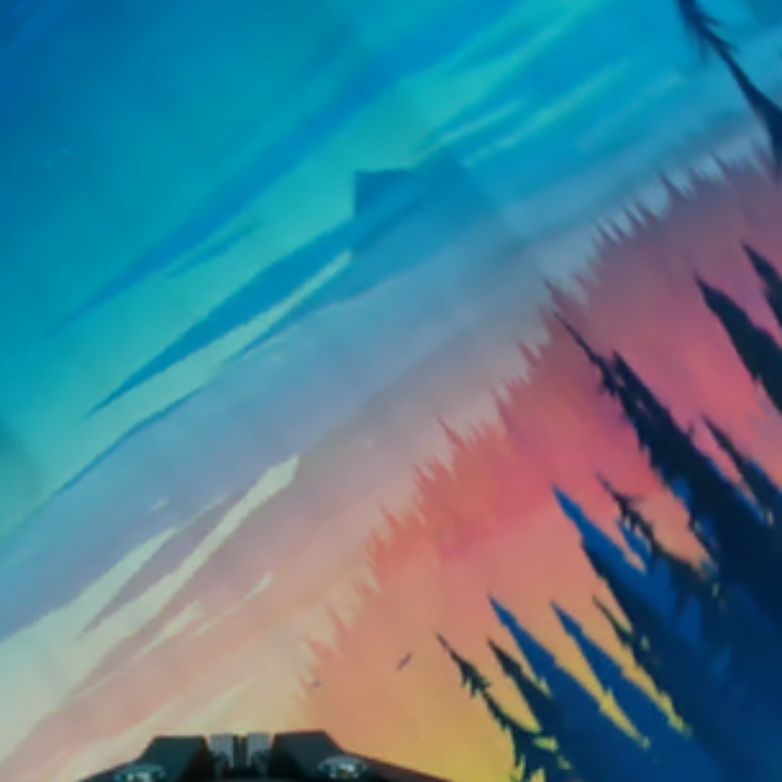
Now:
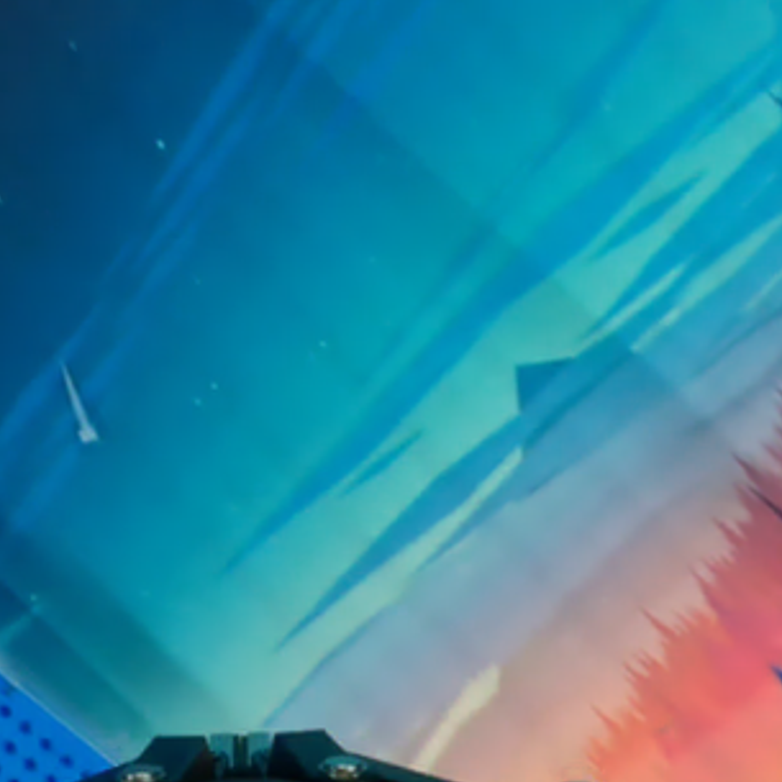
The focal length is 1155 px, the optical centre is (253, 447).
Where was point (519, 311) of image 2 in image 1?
[365, 117]
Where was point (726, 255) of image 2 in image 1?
[568, 89]
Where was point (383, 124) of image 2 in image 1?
out of view
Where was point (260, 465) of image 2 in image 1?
[98, 234]
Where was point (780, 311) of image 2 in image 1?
[611, 150]
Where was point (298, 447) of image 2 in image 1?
[137, 221]
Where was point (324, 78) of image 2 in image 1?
out of view
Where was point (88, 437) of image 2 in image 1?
out of view
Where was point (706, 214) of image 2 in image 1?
[554, 46]
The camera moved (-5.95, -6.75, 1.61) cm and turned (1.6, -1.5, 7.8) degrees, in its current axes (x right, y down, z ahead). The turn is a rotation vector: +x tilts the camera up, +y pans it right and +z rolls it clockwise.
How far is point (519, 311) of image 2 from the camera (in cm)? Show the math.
Match in image 1: (365, 117)
Lens distortion: small
Without the rotation = (365, 117) rotated by (-1.6, 1.5, -7.8) degrees = (351, 137)
Shift in y = 137 - 311 = -174 px
Pixels from centre = 137 - 447 = -310 px
Depth = (focal length · move down - pixels from centre · move ahead) / shift = (1155 · (-6.75) - (-310) · 1.61) / (-174) = (-7796.25 - (-499.1)) / (-174) = -7297.15 / (-174) = 41.9 cm
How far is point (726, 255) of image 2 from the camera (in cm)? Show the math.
Match in image 1: (568, 89)
Lens distortion: small
Without the rotation = (568, 89) rotated by (-1.6, 1.5, -7.8) degrees = (548, 80)
Shift in x = 548 - 726 = -178 px
Pixels from centre = 548 - 253 = 295 px
Depth = (focal length · move right - pixels from centre · move ahead) / shift = (1155 · (-5.95) - 295 · 1.61) / (-178) = (-6872.25 - 474.95) / (-178) = -7347.2 / (-178) = 41.3 cm
